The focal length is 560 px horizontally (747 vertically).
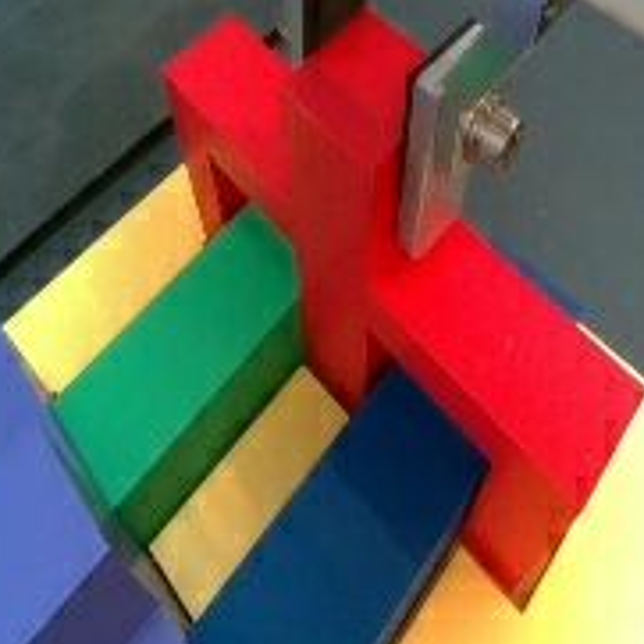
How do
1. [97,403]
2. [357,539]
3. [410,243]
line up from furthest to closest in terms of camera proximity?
[97,403]
[357,539]
[410,243]

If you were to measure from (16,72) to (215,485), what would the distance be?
0.22 metres

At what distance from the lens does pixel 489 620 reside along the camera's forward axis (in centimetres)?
16.7

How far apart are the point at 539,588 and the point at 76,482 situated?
0.435ft

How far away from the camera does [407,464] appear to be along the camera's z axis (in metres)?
0.16

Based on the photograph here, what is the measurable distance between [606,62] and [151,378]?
31.8 cm

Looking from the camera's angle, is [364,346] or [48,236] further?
[48,236]

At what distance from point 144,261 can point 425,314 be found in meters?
0.14

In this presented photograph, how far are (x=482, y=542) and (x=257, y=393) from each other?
8.1 cm

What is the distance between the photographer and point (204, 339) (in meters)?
0.18

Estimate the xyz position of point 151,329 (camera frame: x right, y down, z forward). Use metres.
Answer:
(-0.056, 0.002, 0.185)

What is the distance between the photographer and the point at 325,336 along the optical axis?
0.18 metres

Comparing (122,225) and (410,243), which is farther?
(122,225)

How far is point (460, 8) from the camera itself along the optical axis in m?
0.37

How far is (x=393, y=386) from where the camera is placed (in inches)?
6.70

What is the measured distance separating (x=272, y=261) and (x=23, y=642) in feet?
0.37

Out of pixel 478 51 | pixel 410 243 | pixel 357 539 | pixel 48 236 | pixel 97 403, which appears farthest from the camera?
pixel 48 236

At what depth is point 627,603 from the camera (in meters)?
0.17

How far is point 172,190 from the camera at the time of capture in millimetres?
247

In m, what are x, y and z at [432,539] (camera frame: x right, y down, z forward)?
(0.030, 0.044, 0.151)

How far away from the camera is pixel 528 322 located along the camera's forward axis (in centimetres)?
13.7

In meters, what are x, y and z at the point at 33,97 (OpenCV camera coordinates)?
(-0.156, -0.091, 0.300)

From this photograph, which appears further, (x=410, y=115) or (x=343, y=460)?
(x=343, y=460)
